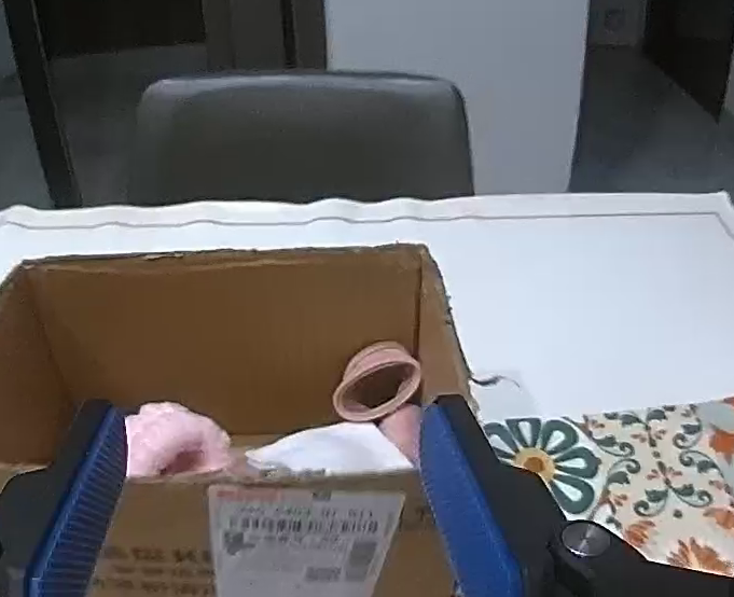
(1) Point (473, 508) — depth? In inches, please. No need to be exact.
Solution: 4 inches
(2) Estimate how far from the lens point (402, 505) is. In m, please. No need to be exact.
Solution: 0.25 meters
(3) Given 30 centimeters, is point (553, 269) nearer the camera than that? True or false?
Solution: false
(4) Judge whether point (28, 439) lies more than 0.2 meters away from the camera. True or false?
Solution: true
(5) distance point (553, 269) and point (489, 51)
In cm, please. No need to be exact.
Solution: 95 centimeters
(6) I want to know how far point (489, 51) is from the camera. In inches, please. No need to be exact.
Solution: 54 inches
